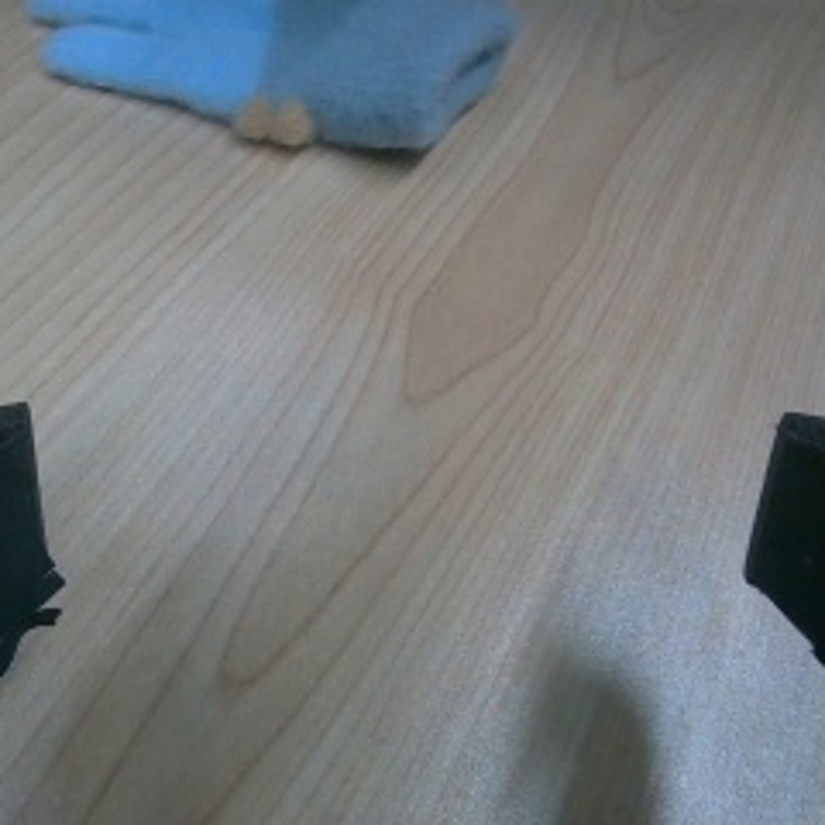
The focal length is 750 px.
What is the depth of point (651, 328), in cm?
15.0
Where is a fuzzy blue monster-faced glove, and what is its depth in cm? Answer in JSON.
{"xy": [348, 73], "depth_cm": 16.9}
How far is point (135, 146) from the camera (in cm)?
17.6
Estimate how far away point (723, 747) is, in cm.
10.4
